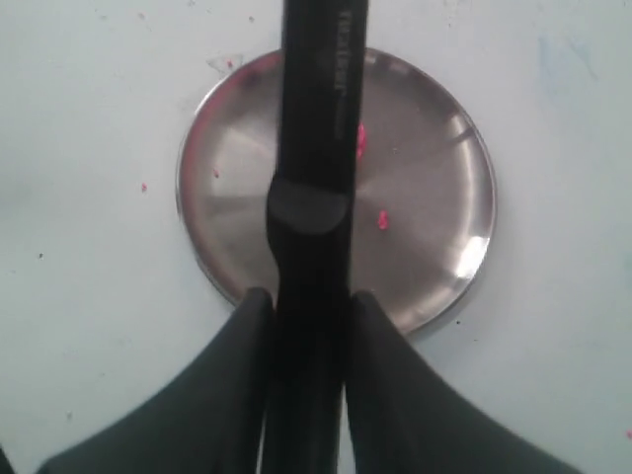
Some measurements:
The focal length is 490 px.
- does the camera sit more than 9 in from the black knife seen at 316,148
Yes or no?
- no
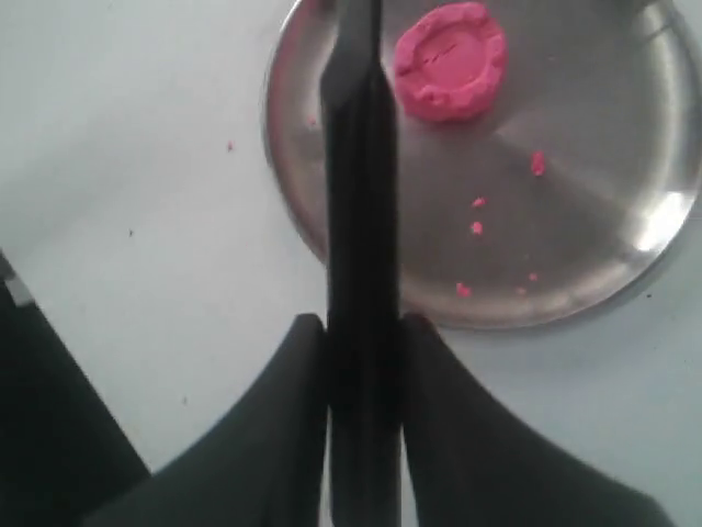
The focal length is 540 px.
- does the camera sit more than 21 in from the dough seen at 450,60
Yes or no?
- no
